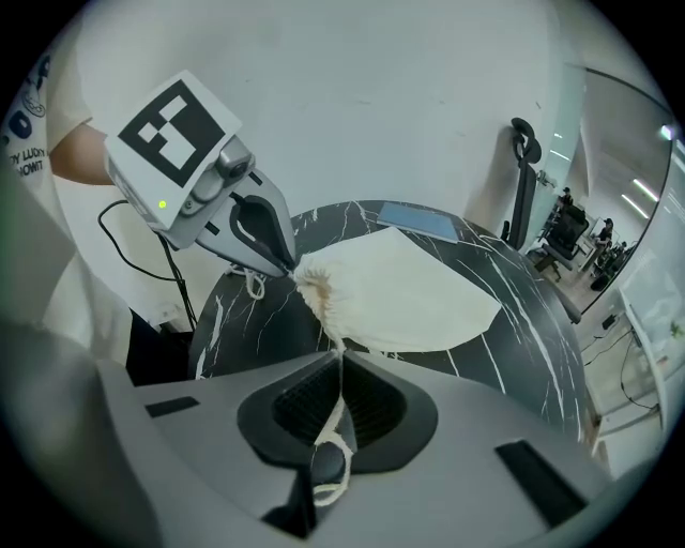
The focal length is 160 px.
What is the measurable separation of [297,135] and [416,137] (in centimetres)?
37.1

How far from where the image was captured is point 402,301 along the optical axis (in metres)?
0.214

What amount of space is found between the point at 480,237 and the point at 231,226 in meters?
0.581

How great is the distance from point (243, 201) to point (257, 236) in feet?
0.177

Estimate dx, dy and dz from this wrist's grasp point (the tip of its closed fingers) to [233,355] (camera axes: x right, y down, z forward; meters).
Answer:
(-0.125, 0.049, 0.058)

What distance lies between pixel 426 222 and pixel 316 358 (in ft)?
1.457

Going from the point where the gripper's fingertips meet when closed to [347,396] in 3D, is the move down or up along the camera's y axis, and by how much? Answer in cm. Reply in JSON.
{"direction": "down", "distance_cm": 3.2}

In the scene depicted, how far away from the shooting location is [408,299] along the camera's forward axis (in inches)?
8.55

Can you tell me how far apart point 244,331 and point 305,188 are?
1.356 feet

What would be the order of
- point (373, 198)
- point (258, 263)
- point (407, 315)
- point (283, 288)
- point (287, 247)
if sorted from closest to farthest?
point (258, 263)
point (287, 247)
point (407, 315)
point (283, 288)
point (373, 198)

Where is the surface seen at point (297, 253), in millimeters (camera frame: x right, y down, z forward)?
(-85, -40, 306)

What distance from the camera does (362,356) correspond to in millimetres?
95

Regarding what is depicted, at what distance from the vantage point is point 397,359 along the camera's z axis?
171mm

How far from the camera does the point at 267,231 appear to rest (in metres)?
0.169

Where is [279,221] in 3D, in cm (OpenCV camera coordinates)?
(-6.5, -5.6, 16.2)

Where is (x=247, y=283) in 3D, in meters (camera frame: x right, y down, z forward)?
(-0.154, 0.016, 0.246)

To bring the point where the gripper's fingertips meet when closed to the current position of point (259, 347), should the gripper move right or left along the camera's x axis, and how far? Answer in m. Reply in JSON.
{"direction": "left", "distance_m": 0.093}

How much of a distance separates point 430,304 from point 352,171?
0.430 meters

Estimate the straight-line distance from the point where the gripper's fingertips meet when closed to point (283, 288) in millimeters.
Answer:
163

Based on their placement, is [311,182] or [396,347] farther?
[311,182]

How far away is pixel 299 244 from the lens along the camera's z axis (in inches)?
12.83

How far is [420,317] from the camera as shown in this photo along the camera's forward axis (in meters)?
0.203

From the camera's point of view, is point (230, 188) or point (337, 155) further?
point (337, 155)

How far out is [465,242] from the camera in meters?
0.357

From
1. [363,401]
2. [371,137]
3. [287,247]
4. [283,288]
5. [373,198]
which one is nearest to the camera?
[363,401]

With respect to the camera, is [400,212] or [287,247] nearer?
[287,247]

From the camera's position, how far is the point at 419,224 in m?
0.393
